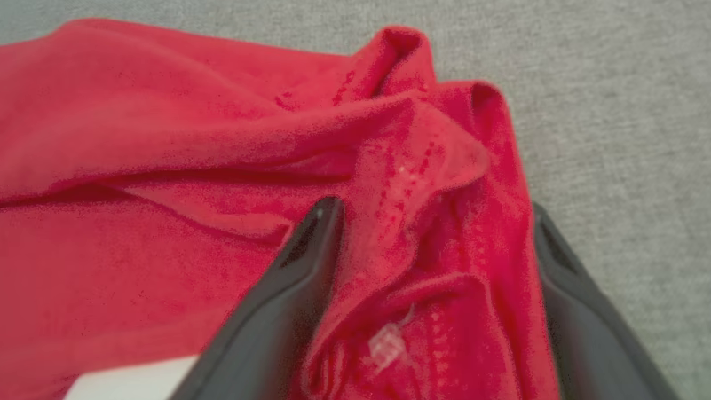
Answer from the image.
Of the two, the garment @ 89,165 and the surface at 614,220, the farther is the garment @ 89,165.
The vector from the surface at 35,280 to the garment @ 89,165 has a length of 3 centimetres.
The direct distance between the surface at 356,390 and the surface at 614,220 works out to 6 centimetres.
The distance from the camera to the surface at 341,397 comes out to 8 centimetres.
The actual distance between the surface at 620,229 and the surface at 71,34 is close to 16 centimetres.
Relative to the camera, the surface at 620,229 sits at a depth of 8 centimetres.
